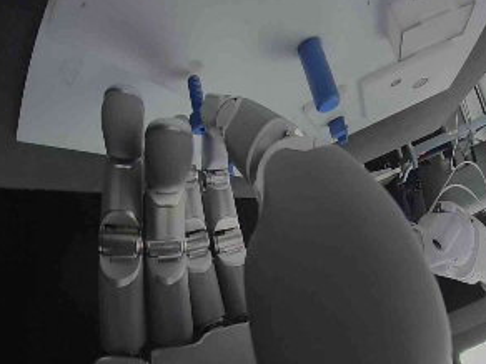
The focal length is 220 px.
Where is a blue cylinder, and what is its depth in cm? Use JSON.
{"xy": [313, 62], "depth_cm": 12.3}
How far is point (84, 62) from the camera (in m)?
0.087
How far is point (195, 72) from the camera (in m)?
0.123
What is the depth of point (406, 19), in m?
0.117
